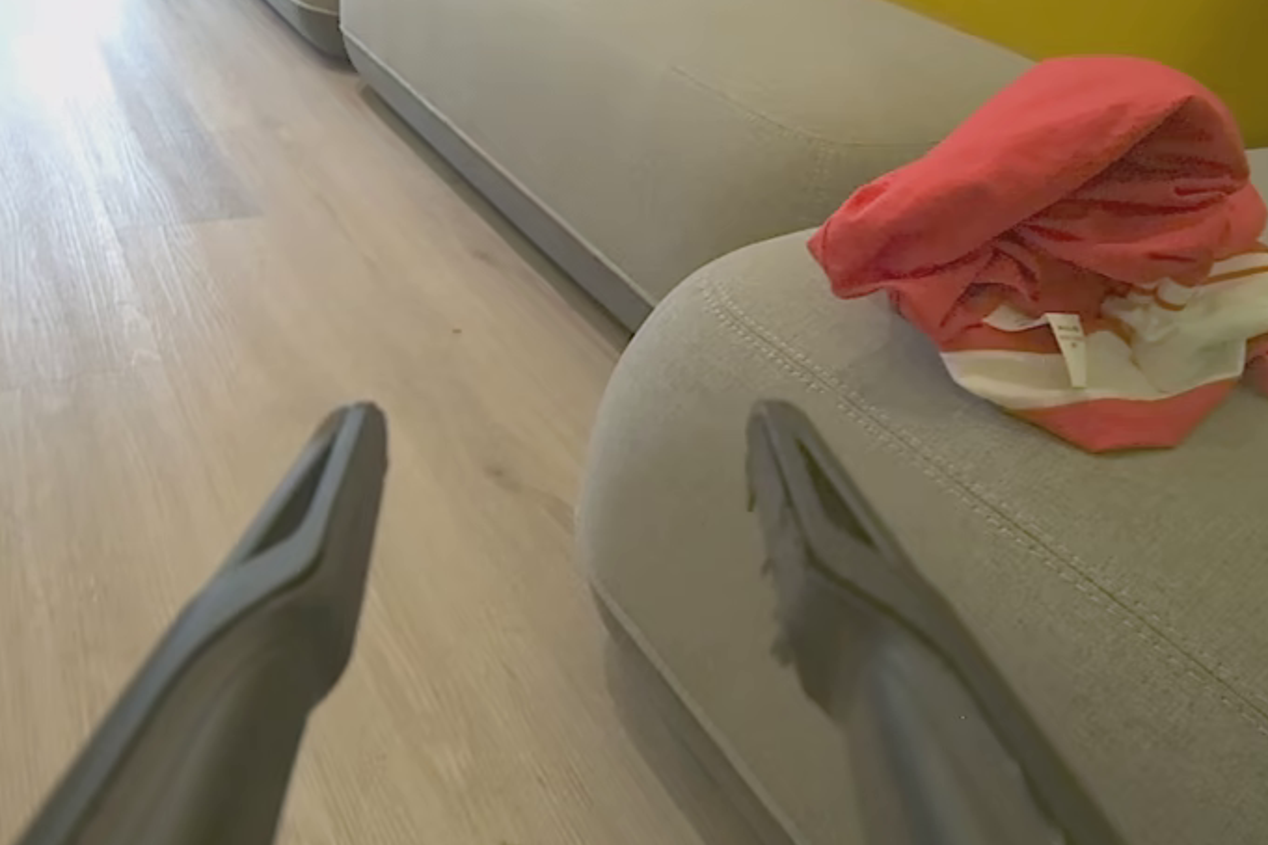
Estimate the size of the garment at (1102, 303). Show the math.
Actual size ≈ 16.8 cm
Edge pixels: (972, 117), (1190, 430)
Size in the image = √((1190 − 972)² + (430 − 117)²) = 381 px
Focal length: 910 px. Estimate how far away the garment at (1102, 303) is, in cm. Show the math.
Depth = focal length × actual size ÷ size in the image = 910 × 16.8 ÷ 381 = 40.1 cm
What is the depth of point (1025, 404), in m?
0.400
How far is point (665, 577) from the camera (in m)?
0.529
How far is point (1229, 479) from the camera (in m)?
0.379
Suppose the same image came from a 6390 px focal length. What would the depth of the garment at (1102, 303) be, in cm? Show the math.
Depth = focal length × actual size ÷ size in the image = 6390 × 16.8 ÷ 381 = 281.8 cm
